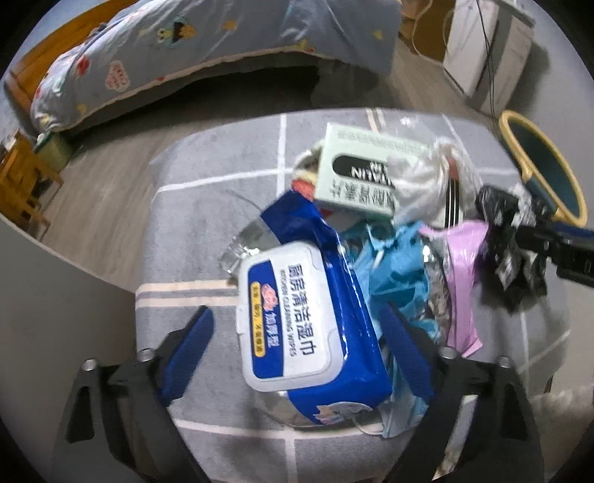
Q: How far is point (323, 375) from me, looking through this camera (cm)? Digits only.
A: 10.6
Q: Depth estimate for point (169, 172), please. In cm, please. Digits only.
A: 24.5
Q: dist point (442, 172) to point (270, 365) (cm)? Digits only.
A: 17.8
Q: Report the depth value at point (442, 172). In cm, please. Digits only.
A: 14.1
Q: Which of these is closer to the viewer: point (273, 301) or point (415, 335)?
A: point (415, 335)
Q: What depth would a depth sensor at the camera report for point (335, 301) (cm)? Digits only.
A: 12.7
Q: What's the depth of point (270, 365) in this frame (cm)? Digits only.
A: 11.6
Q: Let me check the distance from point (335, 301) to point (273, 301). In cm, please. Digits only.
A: 3.8
